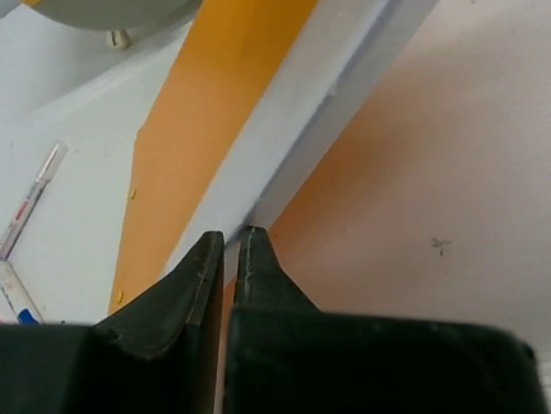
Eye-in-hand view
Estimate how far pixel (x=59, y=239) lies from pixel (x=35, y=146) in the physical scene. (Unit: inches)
5.6 in
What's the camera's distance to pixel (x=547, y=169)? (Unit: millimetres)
255 mm
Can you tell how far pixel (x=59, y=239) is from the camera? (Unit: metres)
0.410 m
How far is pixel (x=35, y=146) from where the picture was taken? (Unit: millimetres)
497 mm
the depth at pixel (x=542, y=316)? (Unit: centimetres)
22.9 cm
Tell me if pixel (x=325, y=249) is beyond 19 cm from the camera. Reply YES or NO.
YES
